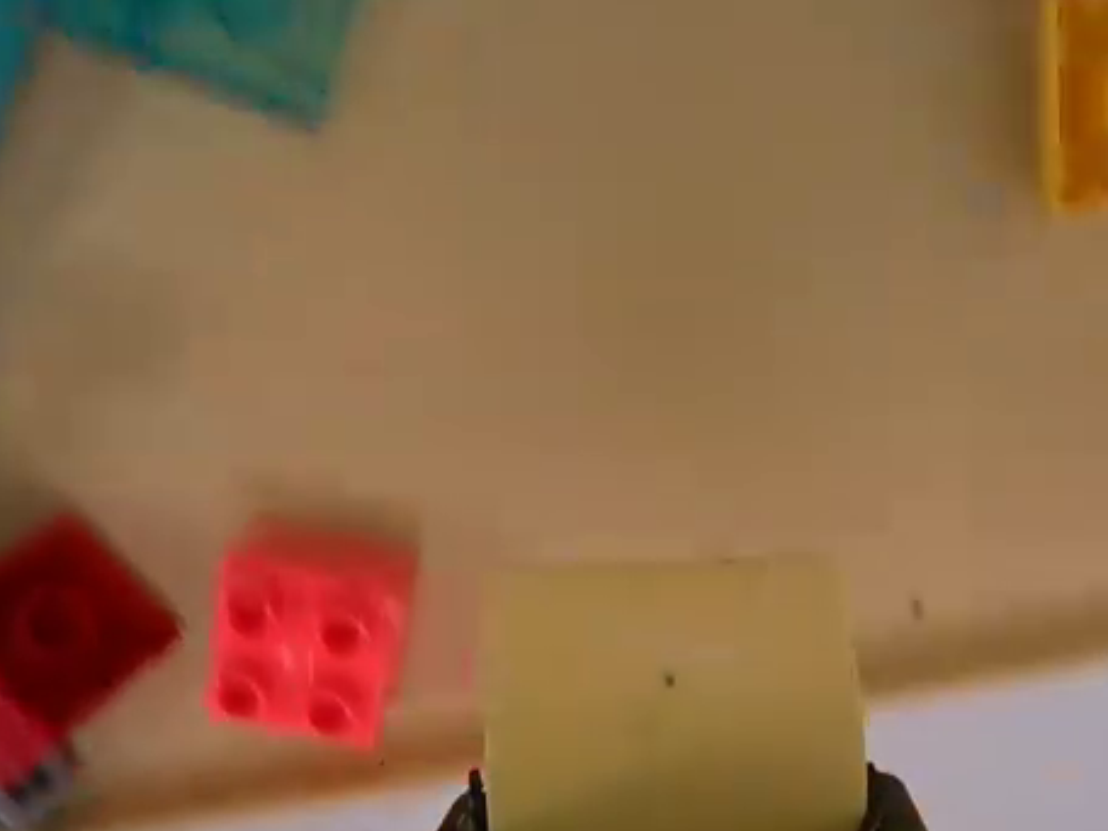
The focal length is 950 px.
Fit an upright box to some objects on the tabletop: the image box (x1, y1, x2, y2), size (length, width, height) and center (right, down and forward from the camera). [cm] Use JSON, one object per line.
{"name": "orange toy brick", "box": [209, 527, 415, 748], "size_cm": [3.3, 3.3, 2.1], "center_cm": [-4.3, 3.9, 17.6]}

